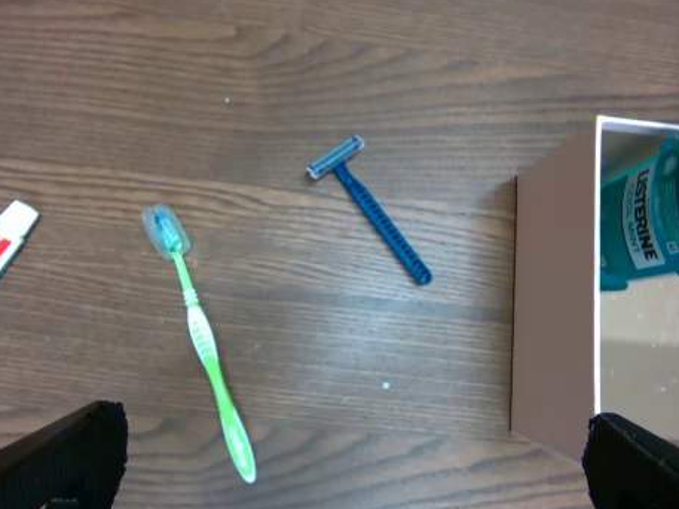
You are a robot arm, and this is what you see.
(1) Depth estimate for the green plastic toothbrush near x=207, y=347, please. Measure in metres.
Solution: 0.309 m
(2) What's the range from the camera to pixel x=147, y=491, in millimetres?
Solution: 303 mm
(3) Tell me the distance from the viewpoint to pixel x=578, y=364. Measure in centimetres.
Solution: 24.7 cm
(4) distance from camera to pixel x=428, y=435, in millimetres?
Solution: 320 mm
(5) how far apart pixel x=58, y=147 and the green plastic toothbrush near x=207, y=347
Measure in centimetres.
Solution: 17.5 cm
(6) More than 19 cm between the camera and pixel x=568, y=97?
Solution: yes
